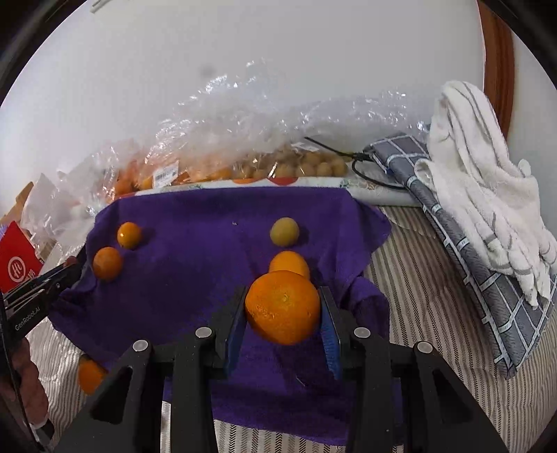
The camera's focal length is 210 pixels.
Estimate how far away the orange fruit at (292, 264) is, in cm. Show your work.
Real size ≈ 2.8 cm
Edges: (272, 260), (308, 267)
Size in the image = √((308 − 272)² + (267 − 260)²) = 37 px
Depth = focal length × real size / size in the image = 210 × 2.8 / 37 = 15.9 cm
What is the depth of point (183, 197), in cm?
23.5
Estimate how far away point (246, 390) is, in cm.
11.5
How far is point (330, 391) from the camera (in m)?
0.108
